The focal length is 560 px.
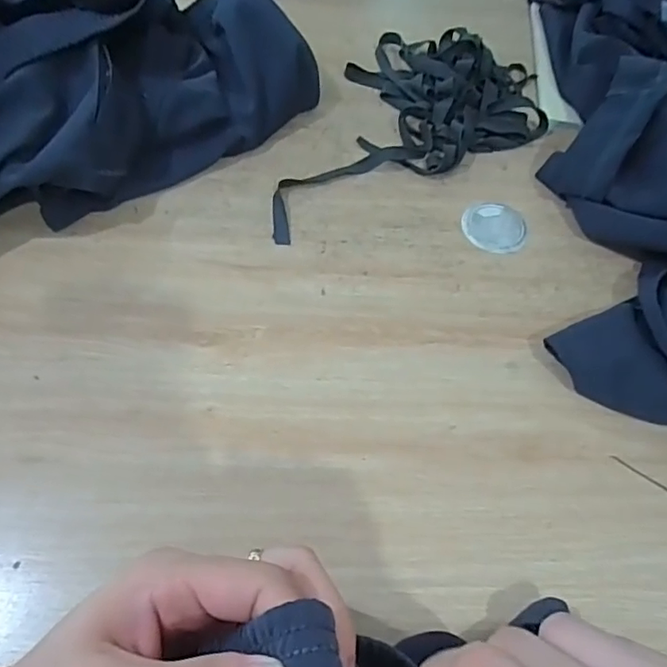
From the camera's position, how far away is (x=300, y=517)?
0.407 metres

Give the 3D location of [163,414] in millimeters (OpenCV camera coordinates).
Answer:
(-135, 64, 442)

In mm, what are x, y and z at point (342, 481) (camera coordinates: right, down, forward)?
(7, 113, 424)

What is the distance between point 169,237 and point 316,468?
0.863 feet

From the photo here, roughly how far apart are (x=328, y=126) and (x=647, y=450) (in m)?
0.452

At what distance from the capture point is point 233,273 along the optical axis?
516 millimetres

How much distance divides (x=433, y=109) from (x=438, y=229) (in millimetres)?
161

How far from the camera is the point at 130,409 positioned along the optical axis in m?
0.442

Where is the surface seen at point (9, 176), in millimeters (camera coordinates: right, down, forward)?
(-270, -131, 465)

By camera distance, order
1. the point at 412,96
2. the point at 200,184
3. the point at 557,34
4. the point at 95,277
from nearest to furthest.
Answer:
the point at 95,277
the point at 200,184
the point at 412,96
the point at 557,34

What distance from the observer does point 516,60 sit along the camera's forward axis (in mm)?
694

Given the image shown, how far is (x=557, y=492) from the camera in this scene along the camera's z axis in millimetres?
428

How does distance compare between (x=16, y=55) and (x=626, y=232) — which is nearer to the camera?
(x=16, y=55)

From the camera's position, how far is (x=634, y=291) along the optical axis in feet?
1.715

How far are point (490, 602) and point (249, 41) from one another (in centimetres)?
54.4

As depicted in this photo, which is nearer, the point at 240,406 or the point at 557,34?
the point at 240,406

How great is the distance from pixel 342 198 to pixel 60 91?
27.8 centimetres

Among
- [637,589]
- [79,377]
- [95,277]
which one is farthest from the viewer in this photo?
[95,277]

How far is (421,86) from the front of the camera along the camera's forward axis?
0.639m

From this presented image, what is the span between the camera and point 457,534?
0.411 metres

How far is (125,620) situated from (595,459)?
1.258 ft

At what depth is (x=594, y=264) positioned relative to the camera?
1.795ft

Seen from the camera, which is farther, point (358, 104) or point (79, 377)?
point (358, 104)
